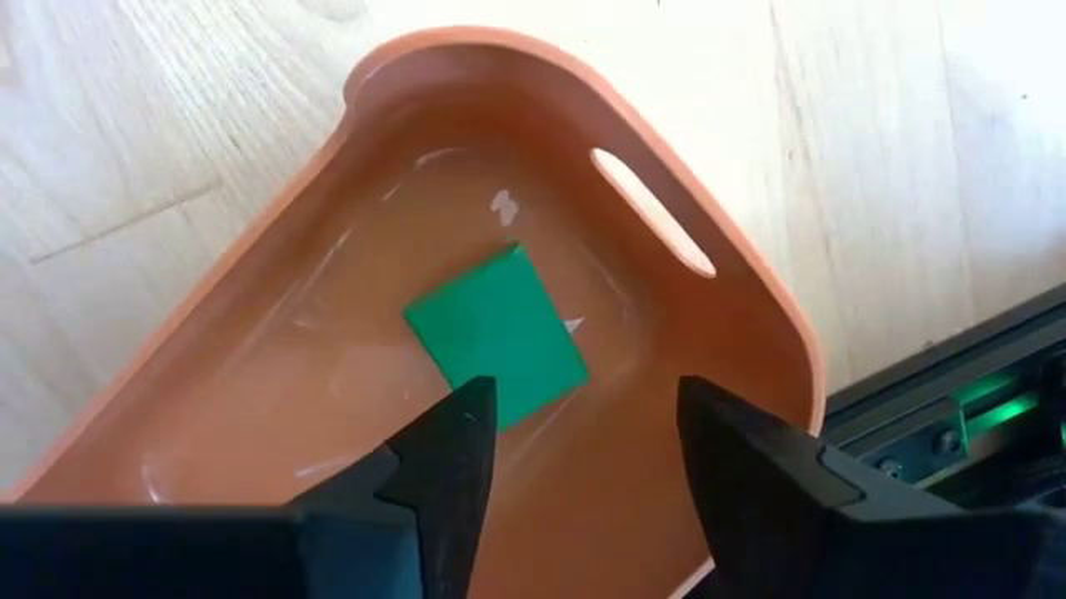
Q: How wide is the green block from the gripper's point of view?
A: 0.032 meters
